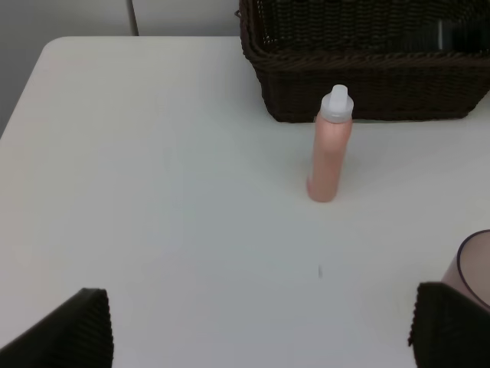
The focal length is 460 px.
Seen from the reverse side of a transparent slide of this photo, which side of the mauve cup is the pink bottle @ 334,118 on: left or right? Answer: right
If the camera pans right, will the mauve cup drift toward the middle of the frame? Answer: yes
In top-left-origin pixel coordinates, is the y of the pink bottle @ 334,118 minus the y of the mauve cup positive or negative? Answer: negative
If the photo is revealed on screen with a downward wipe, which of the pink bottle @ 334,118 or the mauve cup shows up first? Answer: the pink bottle
